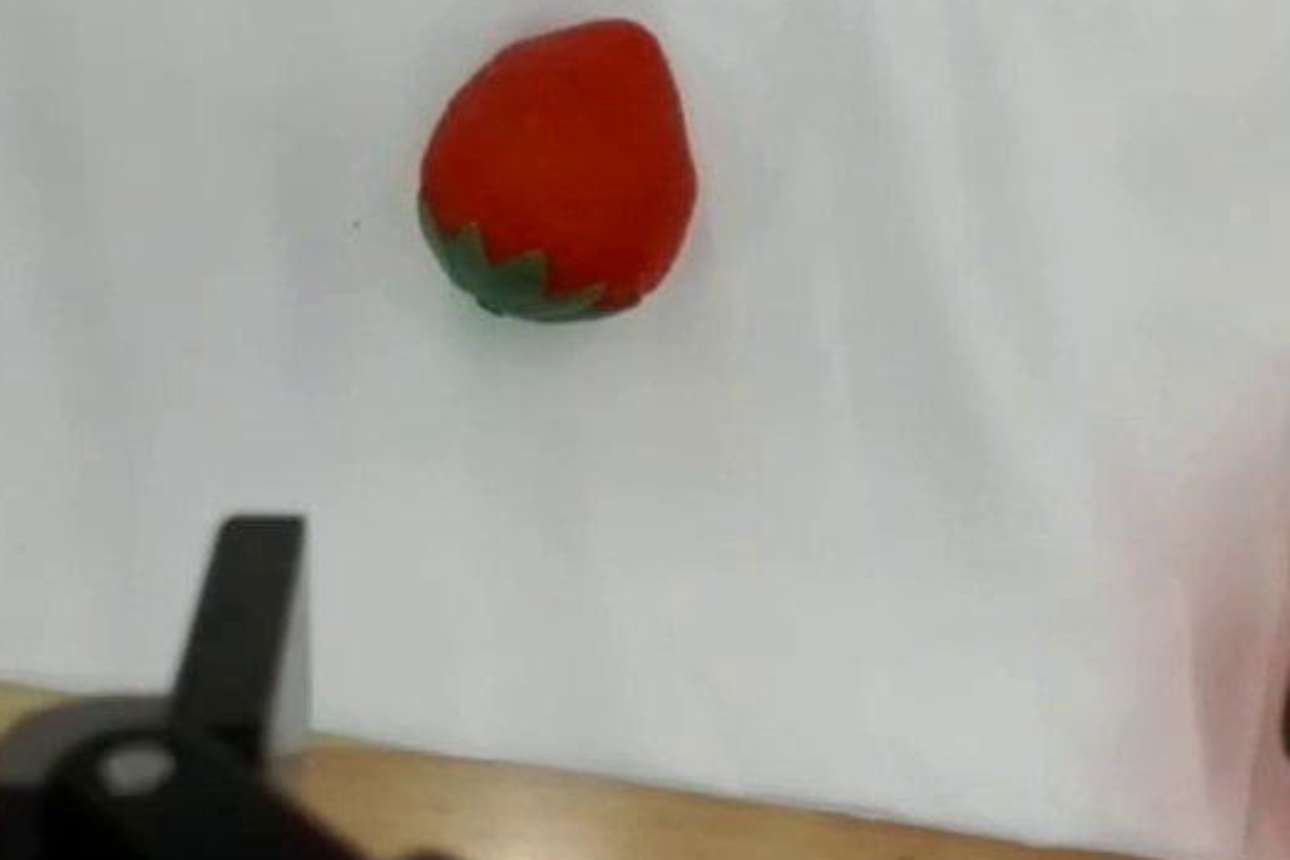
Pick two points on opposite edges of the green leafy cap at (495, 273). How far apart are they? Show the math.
Actual span ≈ 3.0 cm
Endpoints: (428, 244), (594, 315)
Span in the image = √((594 - 428)² + (315 - 244)²) = 181 px
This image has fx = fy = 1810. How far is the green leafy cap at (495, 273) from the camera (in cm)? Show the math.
Distance from the camera = focal length · actual span / span in the image = 1810 · 3.0 / 181 = 30.0 cm
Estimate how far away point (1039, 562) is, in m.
0.338
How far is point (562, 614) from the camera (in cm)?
34.1
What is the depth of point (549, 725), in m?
0.346
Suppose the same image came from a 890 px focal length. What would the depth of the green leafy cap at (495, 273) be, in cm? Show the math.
Distance from the camera = focal length · actual span / span in the image = 890 · 3.0 / 181 = 14.8 cm
